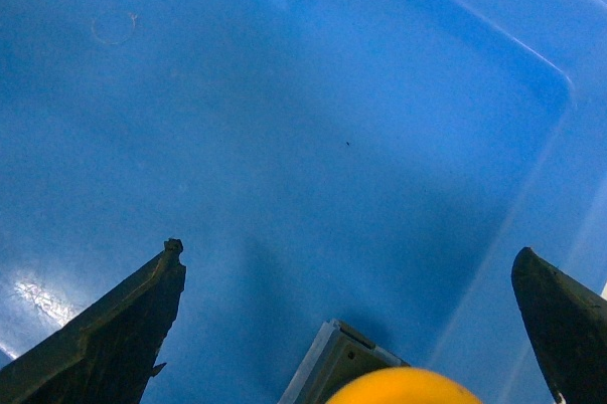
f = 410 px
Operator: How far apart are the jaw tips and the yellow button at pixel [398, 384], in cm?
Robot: 3.1 cm
